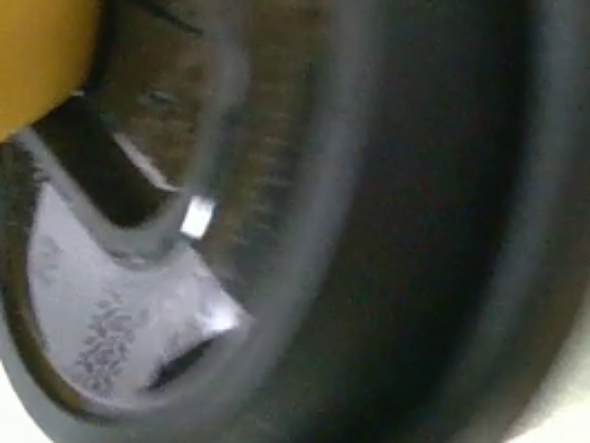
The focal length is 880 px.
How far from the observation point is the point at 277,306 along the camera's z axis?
0.065 meters

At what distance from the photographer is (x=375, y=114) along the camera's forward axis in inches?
2.41

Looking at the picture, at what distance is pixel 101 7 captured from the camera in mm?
104

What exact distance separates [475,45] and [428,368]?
2.5cm

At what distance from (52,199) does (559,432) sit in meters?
0.125

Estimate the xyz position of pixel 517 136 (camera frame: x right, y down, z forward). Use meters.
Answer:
(0.017, -0.007, 0.066)

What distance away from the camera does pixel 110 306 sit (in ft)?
0.301

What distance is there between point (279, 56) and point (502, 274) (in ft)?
0.090

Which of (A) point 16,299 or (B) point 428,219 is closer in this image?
(B) point 428,219

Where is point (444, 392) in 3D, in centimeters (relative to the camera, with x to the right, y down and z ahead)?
(1.2, 1.3, 6.7)

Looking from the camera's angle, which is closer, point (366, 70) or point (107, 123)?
point (366, 70)

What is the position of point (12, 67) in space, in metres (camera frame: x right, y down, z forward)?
(-0.029, -0.016, 0.095)

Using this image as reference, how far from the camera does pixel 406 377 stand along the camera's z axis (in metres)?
0.069

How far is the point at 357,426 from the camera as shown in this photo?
0.233ft

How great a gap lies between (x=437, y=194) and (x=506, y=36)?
0.045 ft

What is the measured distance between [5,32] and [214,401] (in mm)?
46

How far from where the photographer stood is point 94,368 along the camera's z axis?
0.305ft

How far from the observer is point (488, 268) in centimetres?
6.7

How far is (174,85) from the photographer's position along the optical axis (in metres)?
0.093
